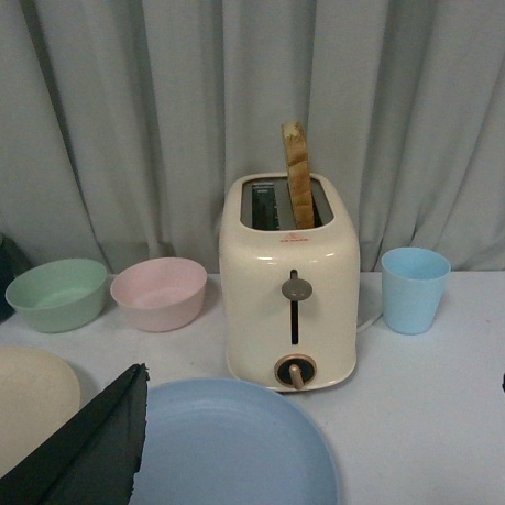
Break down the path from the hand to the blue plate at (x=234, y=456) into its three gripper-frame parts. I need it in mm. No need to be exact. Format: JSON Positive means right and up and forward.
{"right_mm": -41, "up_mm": -255, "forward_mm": 166}

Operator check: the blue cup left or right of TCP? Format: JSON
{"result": "right"}

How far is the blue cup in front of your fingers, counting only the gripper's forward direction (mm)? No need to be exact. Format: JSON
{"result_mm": 320}

